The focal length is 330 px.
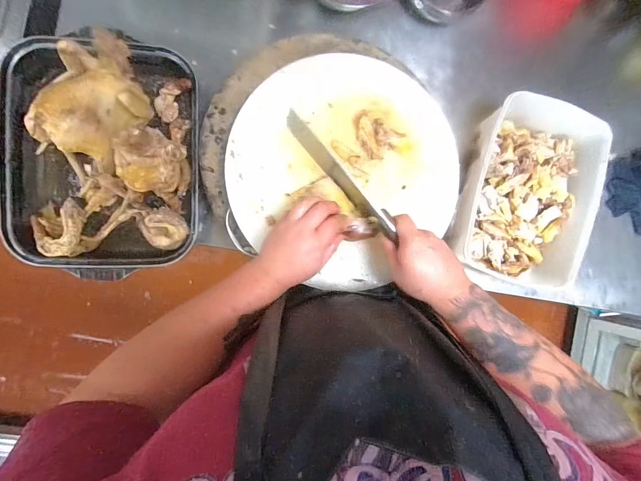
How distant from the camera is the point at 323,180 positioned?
0.491 m

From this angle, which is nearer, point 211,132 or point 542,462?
point 542,462

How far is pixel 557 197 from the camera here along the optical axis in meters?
0.609

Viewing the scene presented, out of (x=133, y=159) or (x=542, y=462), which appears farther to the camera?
(x=133, y=159)

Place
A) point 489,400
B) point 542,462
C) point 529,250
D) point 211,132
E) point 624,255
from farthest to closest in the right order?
point 624,255 > point 529,250 > point 211,132 > point 489,400 > point 542,462

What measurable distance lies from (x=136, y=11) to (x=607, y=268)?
1.102 meters

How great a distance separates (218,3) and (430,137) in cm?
48.0

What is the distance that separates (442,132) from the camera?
52.7 centimetres

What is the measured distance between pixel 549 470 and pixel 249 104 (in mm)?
527

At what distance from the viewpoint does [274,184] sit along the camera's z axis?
506 mm

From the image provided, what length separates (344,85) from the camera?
517mm

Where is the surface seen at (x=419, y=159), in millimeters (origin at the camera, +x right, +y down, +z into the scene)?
(160, -131, 527)

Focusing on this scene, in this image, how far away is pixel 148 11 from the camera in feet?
2.155

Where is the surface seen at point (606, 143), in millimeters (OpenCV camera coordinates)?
(527, -179, 591)

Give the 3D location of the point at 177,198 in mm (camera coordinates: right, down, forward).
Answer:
(-252, -74, 589)

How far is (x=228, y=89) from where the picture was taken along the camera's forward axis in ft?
1.778

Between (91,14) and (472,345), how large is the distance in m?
0.837

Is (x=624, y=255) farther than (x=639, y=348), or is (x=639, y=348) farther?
(x=639, y=348)

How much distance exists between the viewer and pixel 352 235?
0.480 meters

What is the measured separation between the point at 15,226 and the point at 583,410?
80.2cm

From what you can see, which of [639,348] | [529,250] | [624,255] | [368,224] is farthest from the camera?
[639,348]

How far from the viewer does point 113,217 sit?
21.92 inches

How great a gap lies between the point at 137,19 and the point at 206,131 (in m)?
0.322
